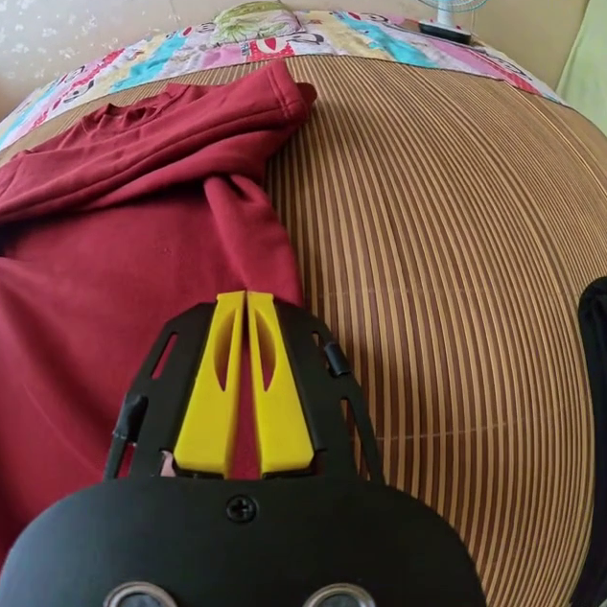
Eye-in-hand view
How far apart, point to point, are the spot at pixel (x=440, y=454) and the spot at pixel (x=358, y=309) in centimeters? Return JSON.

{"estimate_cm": 12.7}

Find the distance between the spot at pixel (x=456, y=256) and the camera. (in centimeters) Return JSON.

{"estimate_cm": 24.4}

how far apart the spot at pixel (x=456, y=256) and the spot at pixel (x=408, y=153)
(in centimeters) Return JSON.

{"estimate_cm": 16.3}

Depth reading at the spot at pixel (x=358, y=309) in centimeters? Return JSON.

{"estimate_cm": 21.9}

